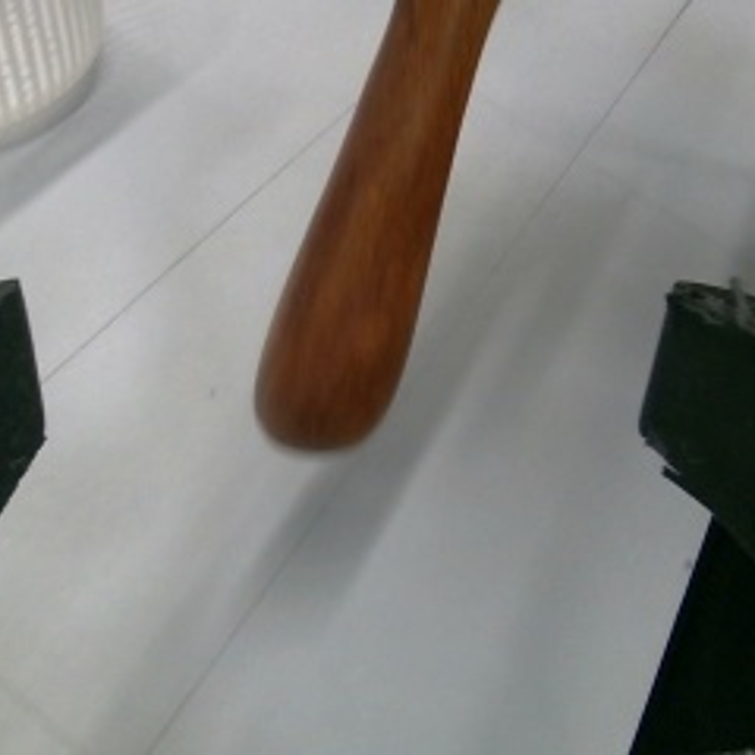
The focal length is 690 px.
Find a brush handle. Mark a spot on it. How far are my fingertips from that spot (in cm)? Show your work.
Where the fingertips would meet: pixel (329, 348), depth ≈ 10.8 cm
Brush handle: pixel (341, 325), depth ≈ 13.1 cm
Ahead = object depth - fingertip depth = 13.1 - 10.8 = 2.3 cm
Right of the fingertips ≈ 0.3 cm
Down from the fingertips ≈ -0.5 cm
Straight-line distance = sqrt(ahead^2 + right^2 + down^2) = sqrt(2.3^2 + 0.3^2 + (-0.5)^2) = 2.4 cm
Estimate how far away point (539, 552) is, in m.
0.215
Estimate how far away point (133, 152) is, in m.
0.263
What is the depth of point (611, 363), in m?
0.258
